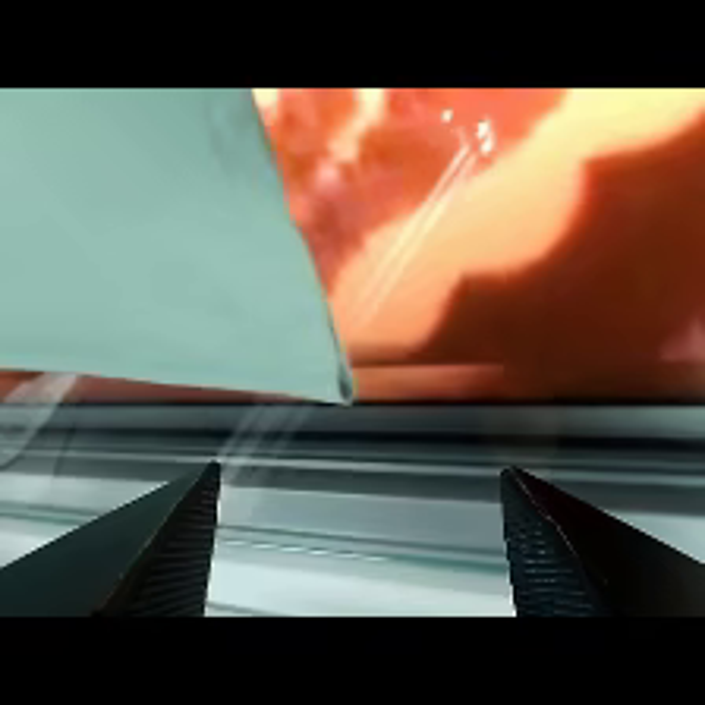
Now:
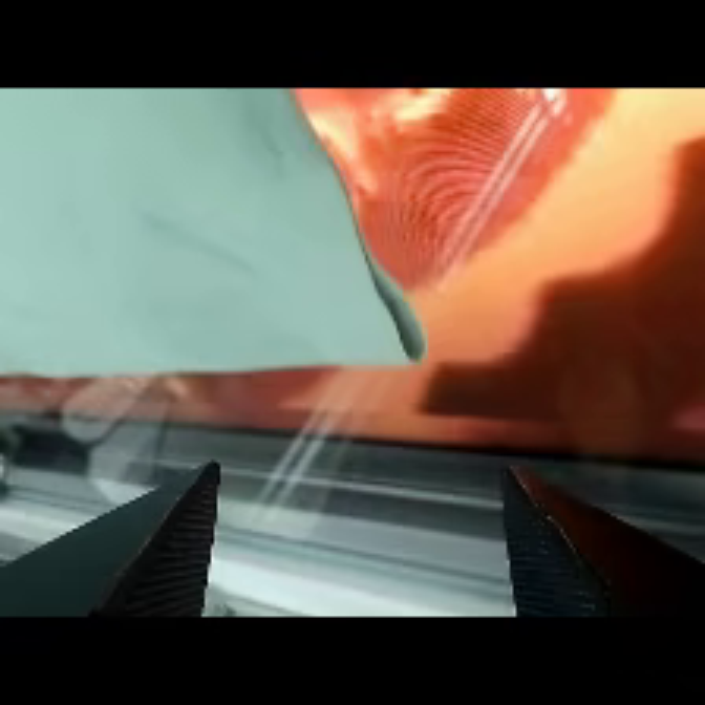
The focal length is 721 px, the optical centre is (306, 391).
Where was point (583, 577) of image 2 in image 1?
on the gripper
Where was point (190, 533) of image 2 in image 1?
on the gripper
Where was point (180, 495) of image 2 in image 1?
on the gripper
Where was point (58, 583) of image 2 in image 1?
on the gripper
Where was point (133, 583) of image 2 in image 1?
on the gripper
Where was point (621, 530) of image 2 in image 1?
on the gripper
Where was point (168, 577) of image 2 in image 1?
on the gripper
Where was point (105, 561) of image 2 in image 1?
on the gripper
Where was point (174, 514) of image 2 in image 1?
on the gripper
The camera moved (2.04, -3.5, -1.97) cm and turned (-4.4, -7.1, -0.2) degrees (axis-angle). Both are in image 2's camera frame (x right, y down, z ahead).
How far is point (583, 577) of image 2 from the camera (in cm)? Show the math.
Same point in image 1: it moves with the camera, so can't triangulate
Depth ≈ 13.8 cm
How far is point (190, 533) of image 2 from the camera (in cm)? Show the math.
Same point in image 1: it moves with the camera, so can't triangulate
Depth ≈ 16.1 cm
